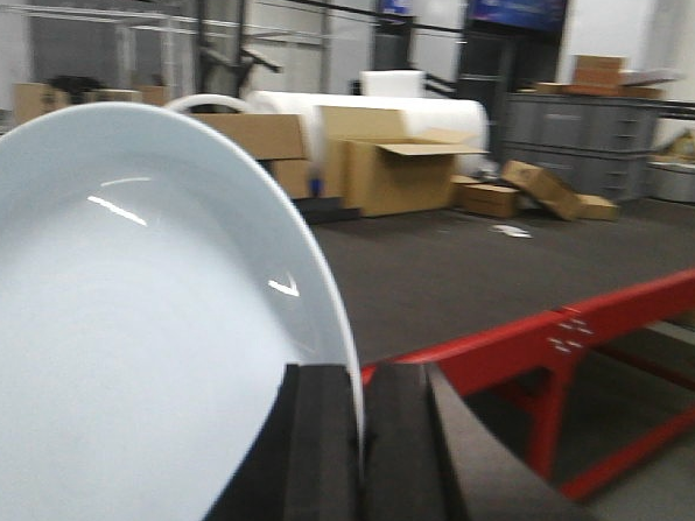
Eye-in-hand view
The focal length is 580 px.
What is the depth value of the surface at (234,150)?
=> approx. 15.7 cm
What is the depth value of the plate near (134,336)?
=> approx. 17.5 cm
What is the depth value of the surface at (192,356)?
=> approx. 17.1 cm
